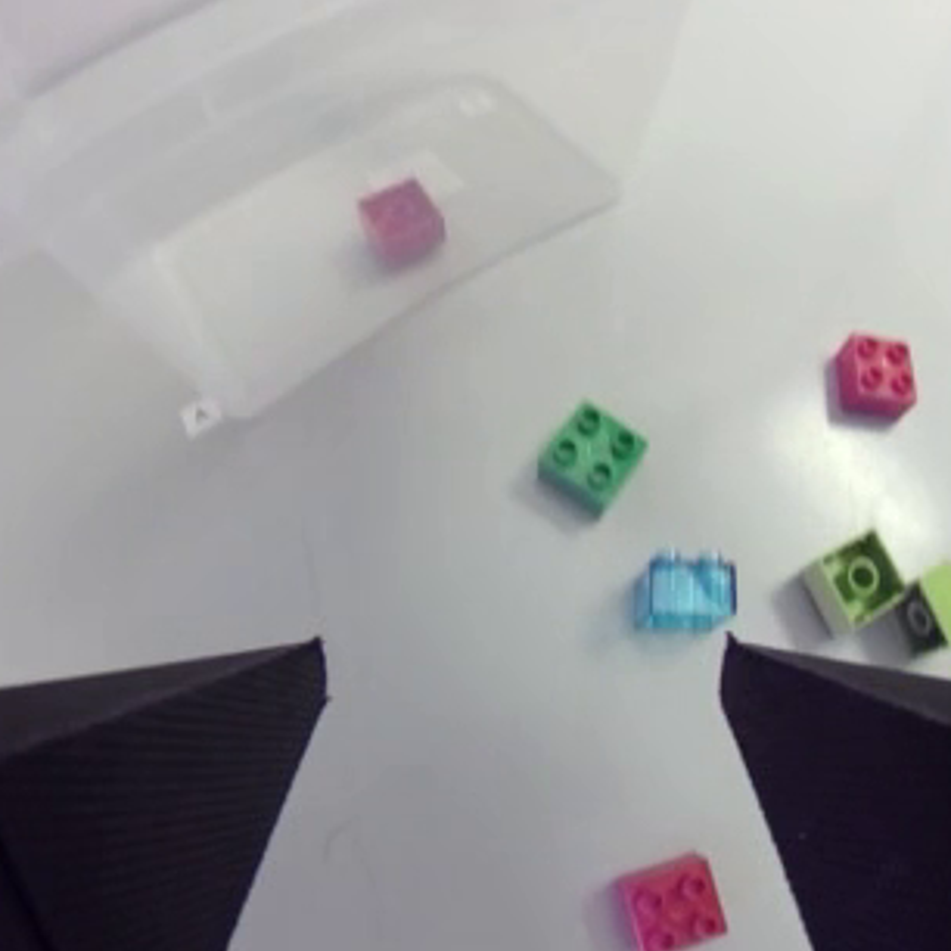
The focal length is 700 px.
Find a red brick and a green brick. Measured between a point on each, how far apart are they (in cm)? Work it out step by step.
Red brick: pixel (666, 899), depth ≈ 20.8 cm
Green brick: pixel (598, 452), depth ≈ 27.0 cm
Gap in the image plane ≈ 15.6 cm
Depth gap = 27.0 - 20.8 = 6.2 cm
Straight-line distance = √(gap in the image plane² + depth gap²) = √(15.6² + 6.2²) = 16.8 cm
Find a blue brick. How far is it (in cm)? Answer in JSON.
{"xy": [688, 592], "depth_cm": 23.9}
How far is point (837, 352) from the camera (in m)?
0.308
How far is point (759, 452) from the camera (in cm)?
29.1
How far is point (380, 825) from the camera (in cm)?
23.7
